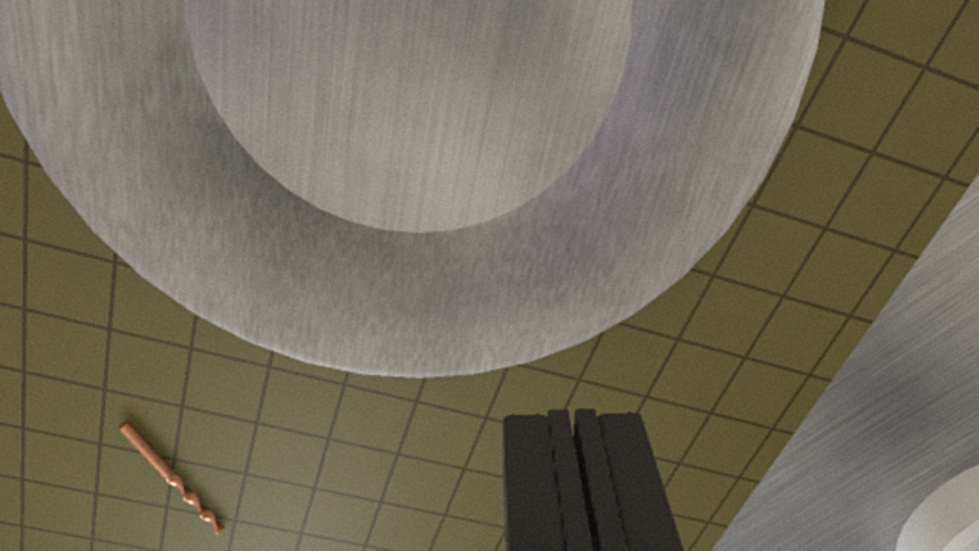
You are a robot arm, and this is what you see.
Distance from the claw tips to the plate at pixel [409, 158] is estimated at 4.7 inches.
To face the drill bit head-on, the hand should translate 4.8 inches left and 4.6 inches down.
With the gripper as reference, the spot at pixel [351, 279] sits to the left.
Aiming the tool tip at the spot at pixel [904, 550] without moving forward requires 6.2 inches right and 6.7 inches down.
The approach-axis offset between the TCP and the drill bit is 4.5 inches.
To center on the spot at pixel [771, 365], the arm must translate right.
